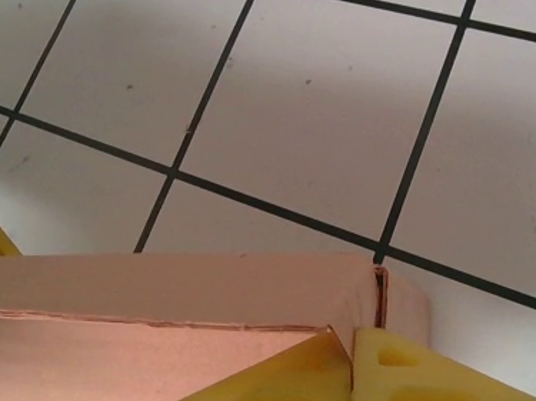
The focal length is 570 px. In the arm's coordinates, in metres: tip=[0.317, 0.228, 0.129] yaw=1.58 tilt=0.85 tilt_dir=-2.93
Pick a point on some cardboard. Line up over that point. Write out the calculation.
Cardboard: at (16, 354)
Spot straight below the gripper: (428, 367)
Offset right in the image ≈ -0.073 m
Offset up in the image ≈ 0.004 m
Image right, in the arm's axes = (cos(yaw), sin(yaw)) = (cos(1.58), sin(1.58)) = (-0.009, 1.000)
Image up, in the arm's axes = (-sin(yaw), cos(yaw)) = (-1.000, -0.009)
Move = offset right * image right + offset up * image up = -0.073 * (-0.009, 1.000) + 0.004 * (-1.000, -0.009) = (-0.003, -0.073) m
New position = tip + move = (0.317, 0.228) + (-0.003, -0.073) = (0.314, 0.155) m
Length of the move = sqrt((-0.003)^2 + (-0.073)^2) = 0.073 m
Already lined up (within 0.02 m)? 0.073 >= 0.02, so no
